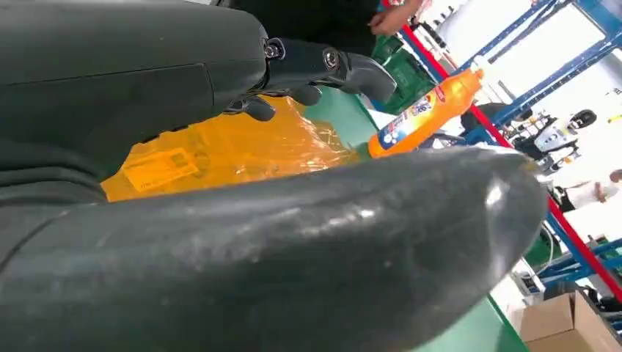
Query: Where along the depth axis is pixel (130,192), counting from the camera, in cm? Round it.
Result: Pixel (130,192) sits about 29 cm away.
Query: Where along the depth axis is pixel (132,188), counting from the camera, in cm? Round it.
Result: Pixel (132,188) sits about 29 cm away.
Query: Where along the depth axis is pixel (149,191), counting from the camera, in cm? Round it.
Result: Pixel (149,191) sits about 31 cm away.
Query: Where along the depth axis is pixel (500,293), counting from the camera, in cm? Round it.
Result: Pixel (500,293) sits about 80 cm away.
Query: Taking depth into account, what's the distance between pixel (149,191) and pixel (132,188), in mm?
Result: Straight line: 16 mm.
